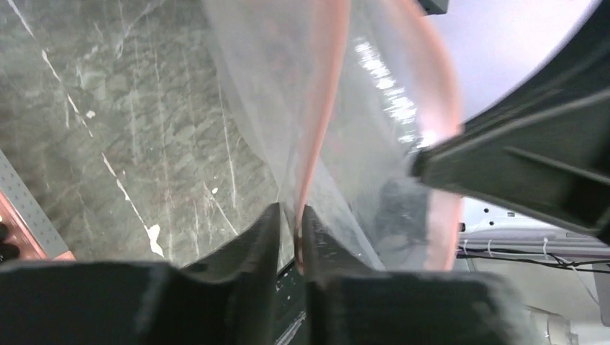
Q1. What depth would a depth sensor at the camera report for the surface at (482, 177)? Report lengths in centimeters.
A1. 12.6 cm

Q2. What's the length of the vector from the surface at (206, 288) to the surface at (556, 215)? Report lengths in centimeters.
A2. 15.0 cm

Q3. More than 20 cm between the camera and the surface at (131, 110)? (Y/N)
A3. Y

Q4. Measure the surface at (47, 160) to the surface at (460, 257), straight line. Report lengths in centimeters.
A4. 82.4 cm

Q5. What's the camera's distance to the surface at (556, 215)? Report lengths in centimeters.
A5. 13.1 cm

